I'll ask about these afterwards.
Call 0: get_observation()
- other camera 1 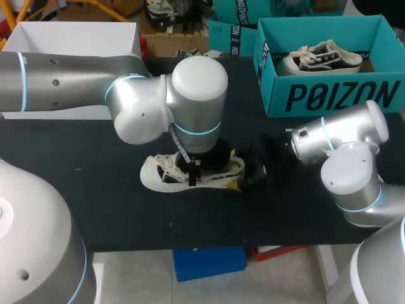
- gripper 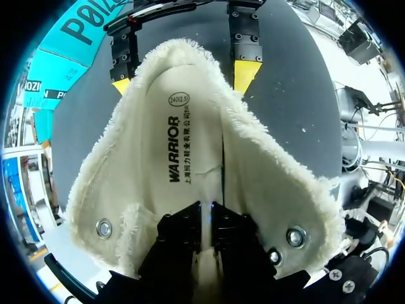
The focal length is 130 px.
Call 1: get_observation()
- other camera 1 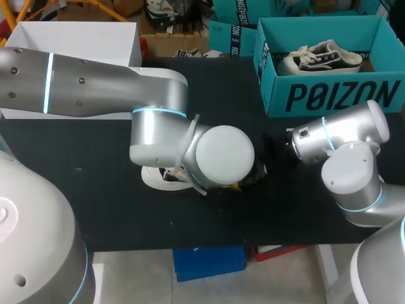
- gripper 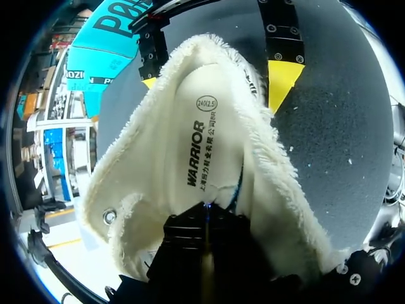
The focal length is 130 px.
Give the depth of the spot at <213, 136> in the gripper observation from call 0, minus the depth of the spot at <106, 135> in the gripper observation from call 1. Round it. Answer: -8 inches
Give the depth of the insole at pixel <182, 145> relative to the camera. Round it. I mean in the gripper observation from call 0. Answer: roughly 4 inches
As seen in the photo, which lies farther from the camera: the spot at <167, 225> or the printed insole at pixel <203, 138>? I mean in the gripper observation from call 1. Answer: the printed insole at pixel <203, 138>
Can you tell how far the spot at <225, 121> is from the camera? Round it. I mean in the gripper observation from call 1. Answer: roughly 3 inches
